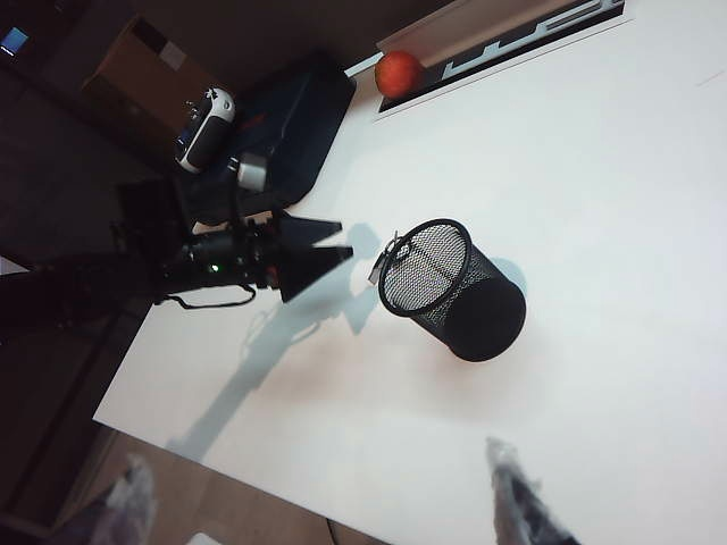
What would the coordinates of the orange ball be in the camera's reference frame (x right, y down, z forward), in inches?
(1.6, -11.6, 30.3)
